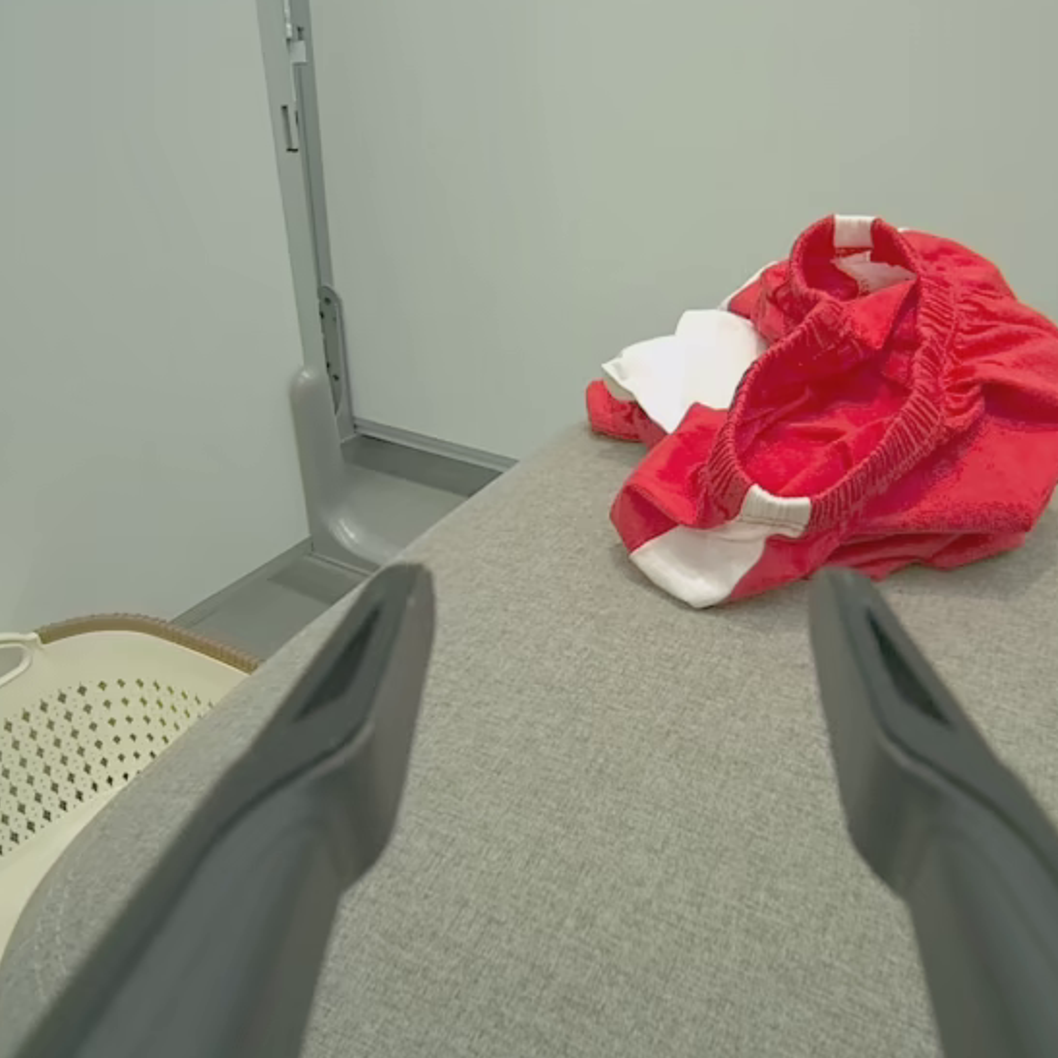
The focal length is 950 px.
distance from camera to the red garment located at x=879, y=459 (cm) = 32
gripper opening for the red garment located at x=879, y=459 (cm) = 11
